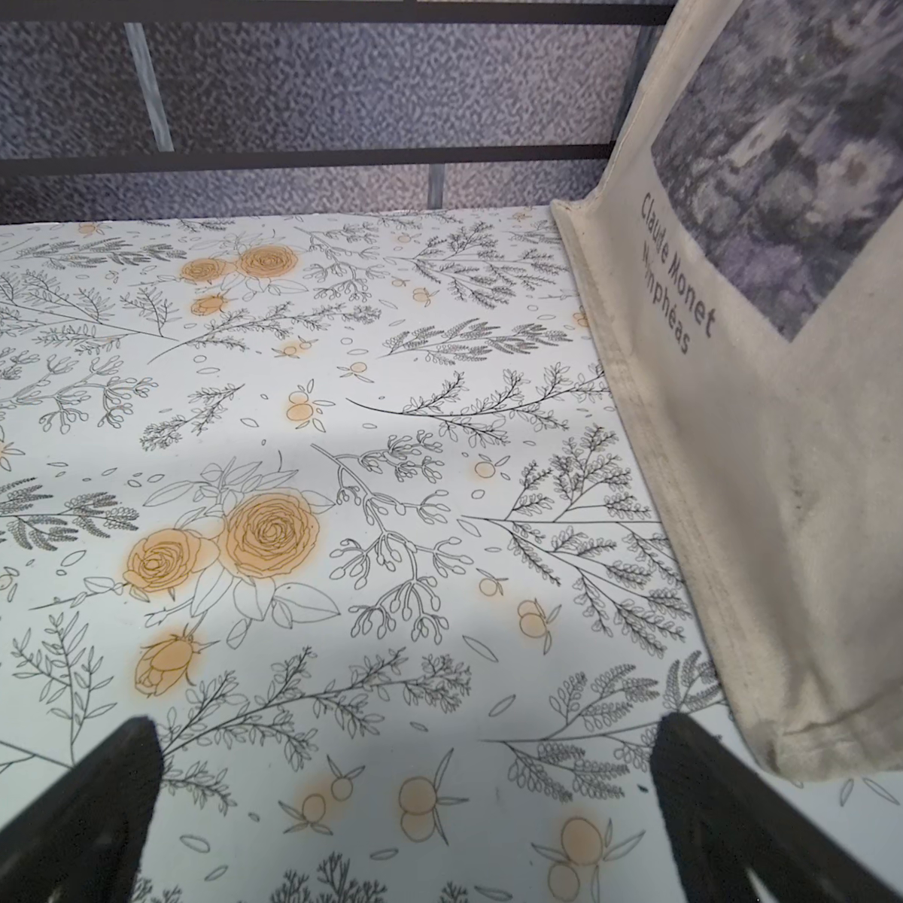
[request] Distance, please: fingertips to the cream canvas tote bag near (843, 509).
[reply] 151 mm from the fingertips.
